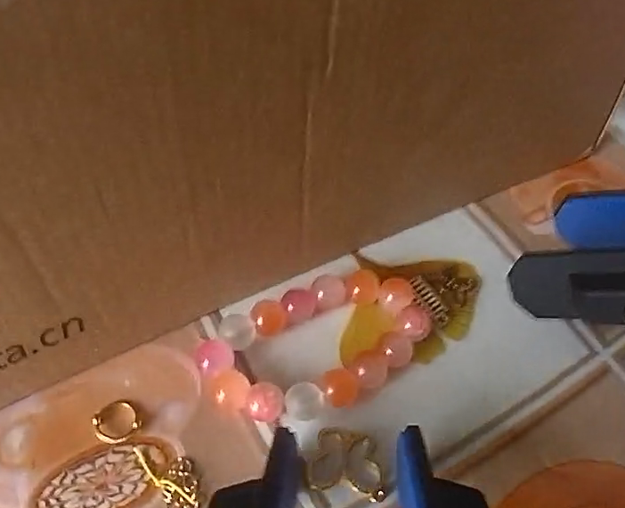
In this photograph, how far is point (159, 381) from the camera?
0.140 m

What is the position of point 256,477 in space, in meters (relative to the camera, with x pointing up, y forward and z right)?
(-0.054, 0.124, -0.014)

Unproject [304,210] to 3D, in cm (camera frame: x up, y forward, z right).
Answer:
(1.1, 14.3, -0.2)

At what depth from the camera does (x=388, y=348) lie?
140 millimetres

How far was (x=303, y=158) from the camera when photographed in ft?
0.418

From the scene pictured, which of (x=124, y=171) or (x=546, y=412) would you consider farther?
(x=546, y=412)

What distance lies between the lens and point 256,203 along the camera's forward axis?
0.131 metres

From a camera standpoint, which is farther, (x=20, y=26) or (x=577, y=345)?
(x=577, y=345)

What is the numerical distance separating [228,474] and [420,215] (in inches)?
3.94

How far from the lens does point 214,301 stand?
151 millimetres

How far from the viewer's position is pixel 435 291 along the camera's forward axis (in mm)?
161

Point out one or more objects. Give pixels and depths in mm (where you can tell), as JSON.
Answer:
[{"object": "torn cardboard box", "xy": [132, 145], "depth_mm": 99}, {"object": "gold clover charm", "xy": [345, 463], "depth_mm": 127}, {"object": "ring", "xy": [100, 433]}]

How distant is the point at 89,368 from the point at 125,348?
1.2cm

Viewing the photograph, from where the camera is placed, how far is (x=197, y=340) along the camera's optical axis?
5.86 inches

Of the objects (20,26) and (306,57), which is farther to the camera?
(306,57)

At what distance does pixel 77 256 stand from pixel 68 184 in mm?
20

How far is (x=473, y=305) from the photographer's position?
0.159 meters

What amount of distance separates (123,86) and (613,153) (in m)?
0.207
